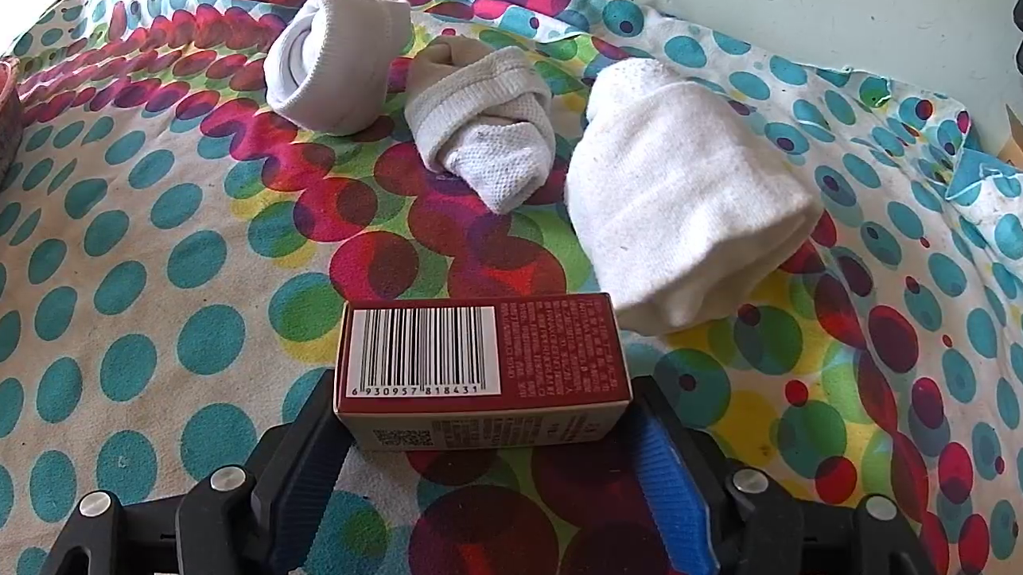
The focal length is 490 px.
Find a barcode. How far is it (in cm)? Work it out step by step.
Position in the image: (421, 351)
Opposite edges: (348, 354), (497, 350)
Size in the image = √((497 − 348)² + (354 − 350)²) = 149 px
Actual size ≈ 3.2 cm
Depth = focal length × actual size ÷ size in the image = 490 × 3.2 ÷ 149 = 10.5 cm
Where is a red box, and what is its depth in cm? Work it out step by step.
Position in the image: (531, 369)
Opposite edges: (336, 378), (626, 367)
Size in the image = √((626 − 336)² + (378 − 367)²) = 290 px
Actual size ≈ 6.2 cm
Depth = focal length × actual size ÷ size in the image = 490 × 6.2 ÷ 290 = 10.5 cm
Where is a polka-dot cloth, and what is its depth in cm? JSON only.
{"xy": [142, 304], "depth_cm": 13.8}
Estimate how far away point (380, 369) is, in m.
0.10
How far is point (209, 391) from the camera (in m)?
0.12
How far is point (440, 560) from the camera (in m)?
0.10
